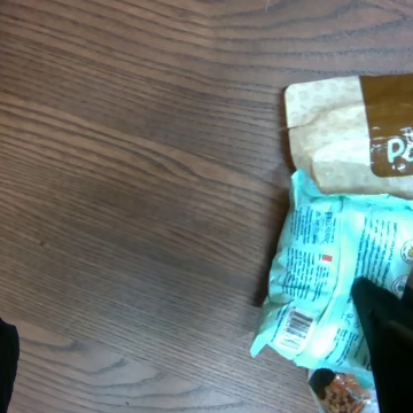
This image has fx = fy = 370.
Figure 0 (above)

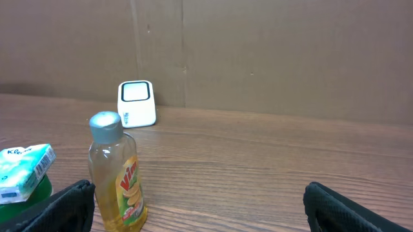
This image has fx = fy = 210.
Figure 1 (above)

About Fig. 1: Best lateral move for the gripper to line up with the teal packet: left.
